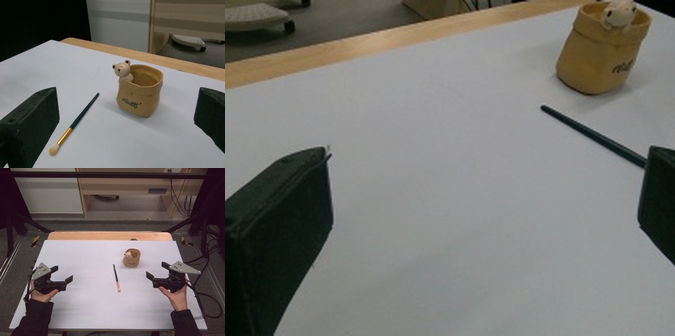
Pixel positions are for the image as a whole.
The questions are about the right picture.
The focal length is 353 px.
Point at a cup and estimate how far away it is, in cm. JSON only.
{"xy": [601, 47], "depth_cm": 34.6}
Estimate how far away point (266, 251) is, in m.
0.065
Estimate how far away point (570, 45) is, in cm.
37.3
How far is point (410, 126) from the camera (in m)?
0.323
